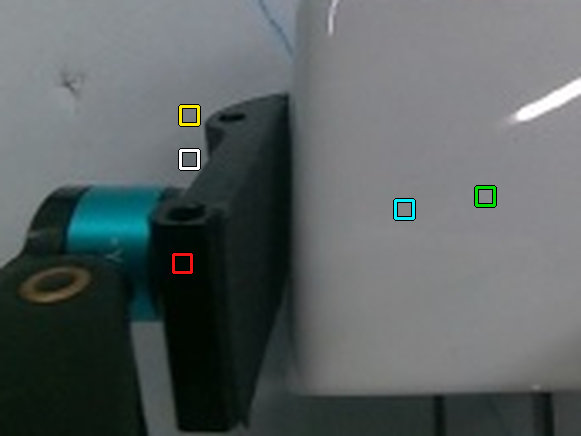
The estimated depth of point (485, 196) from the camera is 2.8 in.
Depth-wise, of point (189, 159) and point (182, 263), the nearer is point (182, 263).
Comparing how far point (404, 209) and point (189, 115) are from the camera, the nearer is point (404, 209).
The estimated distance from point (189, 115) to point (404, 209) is 2.2 in.
